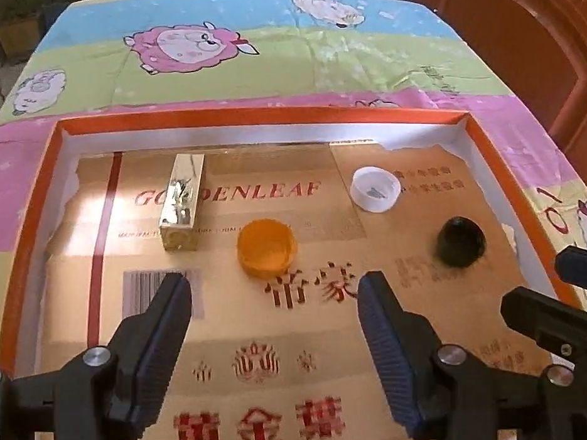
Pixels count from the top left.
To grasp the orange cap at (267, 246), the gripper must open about 3.0 cm.
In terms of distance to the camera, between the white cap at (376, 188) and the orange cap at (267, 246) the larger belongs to the white cap.
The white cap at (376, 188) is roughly 3.1 cm across.
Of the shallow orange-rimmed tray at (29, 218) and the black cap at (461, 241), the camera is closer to the shallow orange-rimmed tray.
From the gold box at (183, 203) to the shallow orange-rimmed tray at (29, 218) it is 8.7 cm.
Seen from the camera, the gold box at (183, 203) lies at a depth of 19.9 cm.
